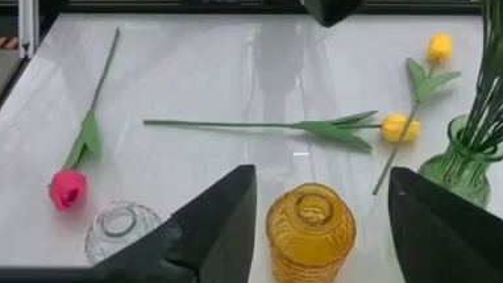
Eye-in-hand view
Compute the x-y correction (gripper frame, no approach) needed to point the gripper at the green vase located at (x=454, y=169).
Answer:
Go 119 mm right and 103 mm down.
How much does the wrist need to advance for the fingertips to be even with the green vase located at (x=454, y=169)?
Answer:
About 193 mm, forward only.
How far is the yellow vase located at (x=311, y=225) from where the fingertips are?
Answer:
Estimated at 216 mm.
